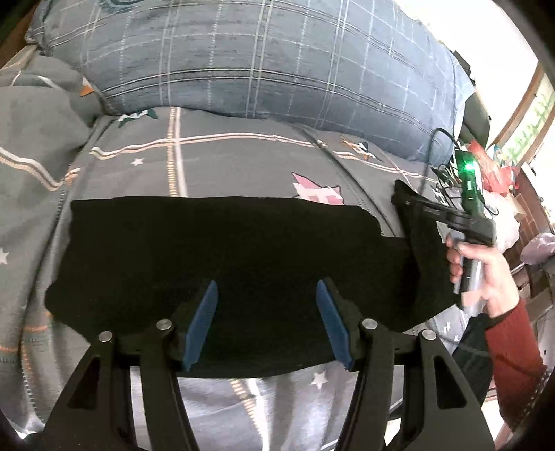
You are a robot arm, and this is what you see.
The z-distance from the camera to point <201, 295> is 9.6 centimetres.
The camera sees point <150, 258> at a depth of 13.5 centimetres.
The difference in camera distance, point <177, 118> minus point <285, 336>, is 15.0 centimetres.
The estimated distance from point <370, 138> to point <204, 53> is 42.8 centimetres.
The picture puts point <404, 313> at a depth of 17.9 centimetres.
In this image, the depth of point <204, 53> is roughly 25.2 centimetres.
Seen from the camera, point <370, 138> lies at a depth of 46.8 centimetres.
